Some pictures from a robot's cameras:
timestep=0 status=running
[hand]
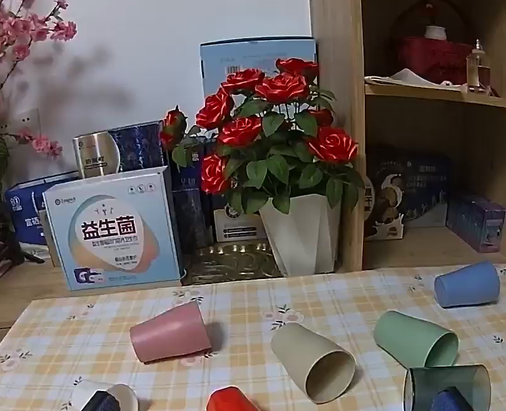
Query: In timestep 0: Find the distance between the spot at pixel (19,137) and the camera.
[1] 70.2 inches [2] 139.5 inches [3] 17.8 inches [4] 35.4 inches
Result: 4
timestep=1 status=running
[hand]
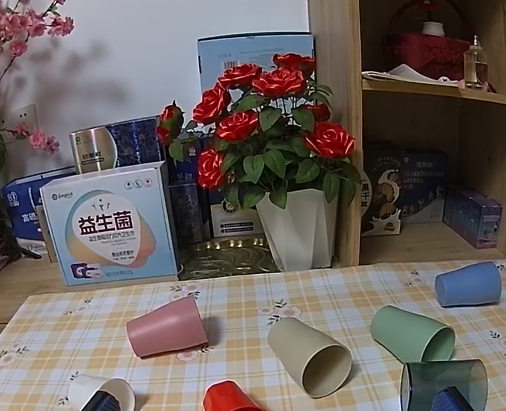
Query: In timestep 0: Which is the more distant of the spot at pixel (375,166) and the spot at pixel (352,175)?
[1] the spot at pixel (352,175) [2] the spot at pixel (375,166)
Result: 2
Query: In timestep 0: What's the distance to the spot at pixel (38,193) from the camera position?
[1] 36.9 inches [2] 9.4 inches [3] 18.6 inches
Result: 1
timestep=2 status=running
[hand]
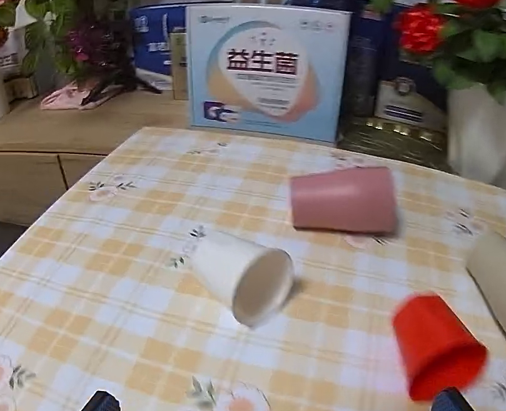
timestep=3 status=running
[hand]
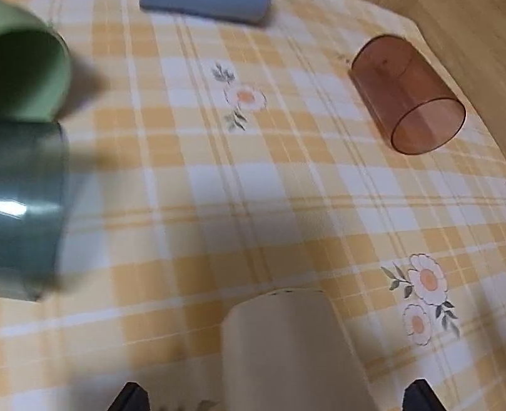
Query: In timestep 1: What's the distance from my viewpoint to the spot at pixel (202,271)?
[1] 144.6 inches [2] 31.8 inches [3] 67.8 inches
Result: 2
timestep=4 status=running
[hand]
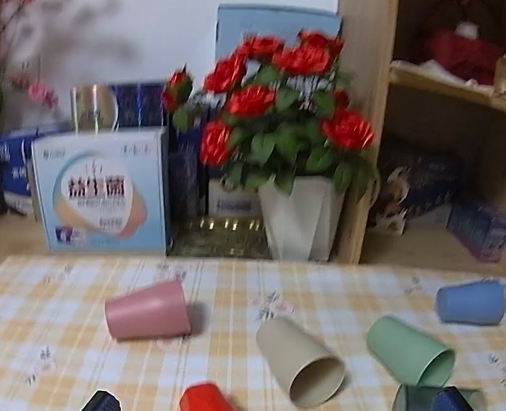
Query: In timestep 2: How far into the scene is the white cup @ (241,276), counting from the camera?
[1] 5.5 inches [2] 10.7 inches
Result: 2
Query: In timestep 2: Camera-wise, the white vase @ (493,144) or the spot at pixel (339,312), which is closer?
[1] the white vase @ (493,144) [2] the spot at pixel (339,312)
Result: 2
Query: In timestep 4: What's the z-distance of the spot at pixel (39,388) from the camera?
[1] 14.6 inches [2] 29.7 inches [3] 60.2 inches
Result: 1
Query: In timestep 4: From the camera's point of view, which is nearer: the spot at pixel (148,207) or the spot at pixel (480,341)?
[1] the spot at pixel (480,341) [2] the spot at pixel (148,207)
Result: 1
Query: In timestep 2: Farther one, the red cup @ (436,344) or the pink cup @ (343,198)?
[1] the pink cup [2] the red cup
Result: 1
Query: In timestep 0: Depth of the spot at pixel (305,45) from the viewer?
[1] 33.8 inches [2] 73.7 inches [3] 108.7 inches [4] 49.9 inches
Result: 1
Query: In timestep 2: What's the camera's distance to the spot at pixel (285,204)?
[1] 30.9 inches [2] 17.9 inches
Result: 2
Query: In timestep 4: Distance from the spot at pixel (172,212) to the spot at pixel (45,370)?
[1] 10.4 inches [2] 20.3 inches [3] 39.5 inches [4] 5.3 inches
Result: 2
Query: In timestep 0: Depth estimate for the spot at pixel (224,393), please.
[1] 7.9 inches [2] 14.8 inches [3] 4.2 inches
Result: 2
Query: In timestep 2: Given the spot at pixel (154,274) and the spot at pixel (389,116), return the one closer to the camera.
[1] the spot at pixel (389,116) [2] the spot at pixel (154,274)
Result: 2
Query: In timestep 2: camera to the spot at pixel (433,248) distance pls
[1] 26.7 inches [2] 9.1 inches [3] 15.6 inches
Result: 3
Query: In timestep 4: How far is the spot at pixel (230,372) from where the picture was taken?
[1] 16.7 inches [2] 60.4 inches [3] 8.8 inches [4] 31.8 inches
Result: 1
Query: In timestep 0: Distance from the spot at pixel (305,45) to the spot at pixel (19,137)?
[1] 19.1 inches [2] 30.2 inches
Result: 2
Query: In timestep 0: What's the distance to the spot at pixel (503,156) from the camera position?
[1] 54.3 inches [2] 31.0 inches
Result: 2
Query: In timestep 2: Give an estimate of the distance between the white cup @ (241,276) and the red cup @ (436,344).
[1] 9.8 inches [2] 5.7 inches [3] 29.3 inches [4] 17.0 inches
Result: 2
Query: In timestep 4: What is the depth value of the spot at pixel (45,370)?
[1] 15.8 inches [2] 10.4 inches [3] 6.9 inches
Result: 1
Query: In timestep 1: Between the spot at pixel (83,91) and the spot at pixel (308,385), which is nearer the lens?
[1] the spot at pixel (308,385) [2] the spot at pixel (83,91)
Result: 1
